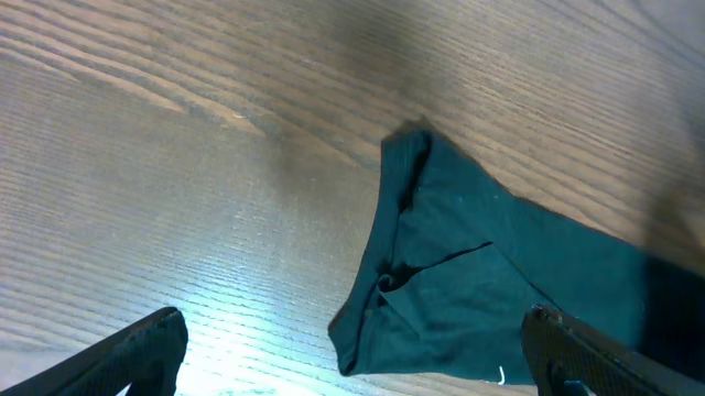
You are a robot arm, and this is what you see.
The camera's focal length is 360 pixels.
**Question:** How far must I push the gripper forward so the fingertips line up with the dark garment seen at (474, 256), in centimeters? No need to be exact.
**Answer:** approx. 18 centimeters

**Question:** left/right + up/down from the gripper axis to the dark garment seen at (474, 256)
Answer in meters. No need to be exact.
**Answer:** right 0.10 meters; down 0.10 meters

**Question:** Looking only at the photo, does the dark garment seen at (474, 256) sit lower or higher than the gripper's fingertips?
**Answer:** higher

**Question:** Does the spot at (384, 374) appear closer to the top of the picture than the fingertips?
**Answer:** no

